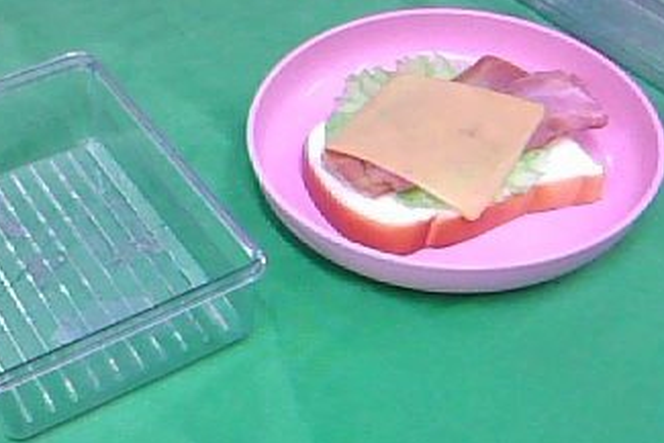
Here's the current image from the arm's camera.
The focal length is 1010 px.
How wide is the sandwich at pixel <436, 150> from the gripper's point of view in cm? Reply in plain English. Probably around 15.9 centimetres.
